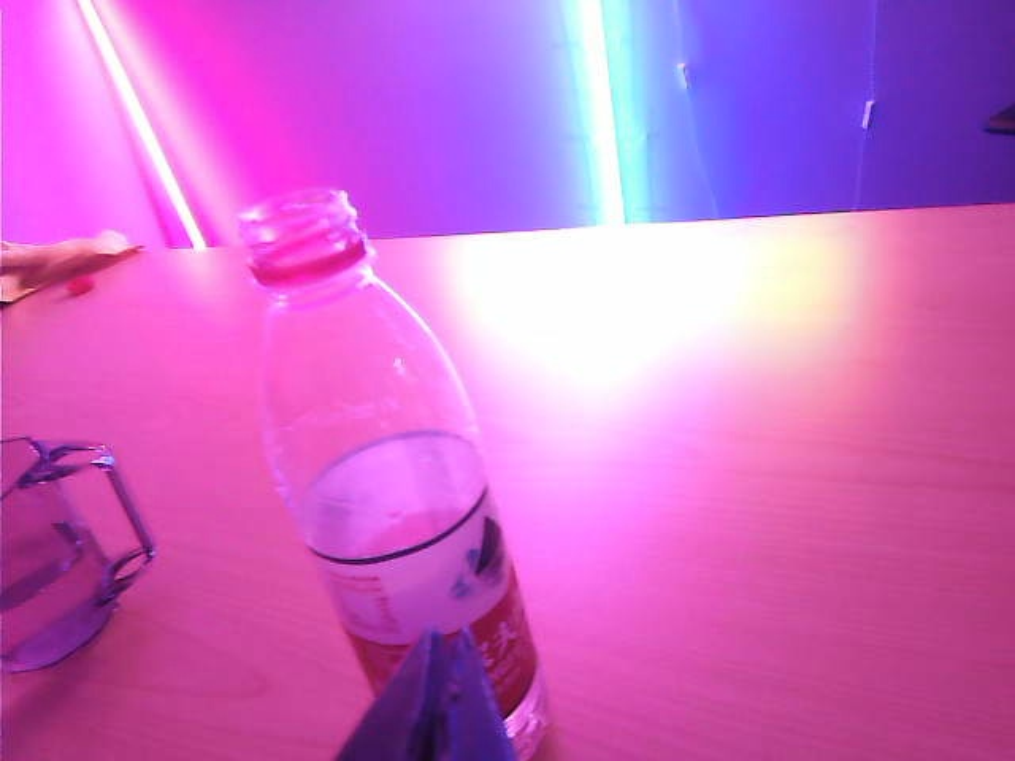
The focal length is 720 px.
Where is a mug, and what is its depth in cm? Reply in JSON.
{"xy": [61, 590], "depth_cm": 37.3}
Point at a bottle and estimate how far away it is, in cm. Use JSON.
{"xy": [371, 435], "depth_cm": 20.2}
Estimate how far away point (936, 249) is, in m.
0.601
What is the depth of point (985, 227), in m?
0.617
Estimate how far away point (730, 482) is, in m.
0.410
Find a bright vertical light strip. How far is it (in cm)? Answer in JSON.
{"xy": [175, 197], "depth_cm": 265.8}
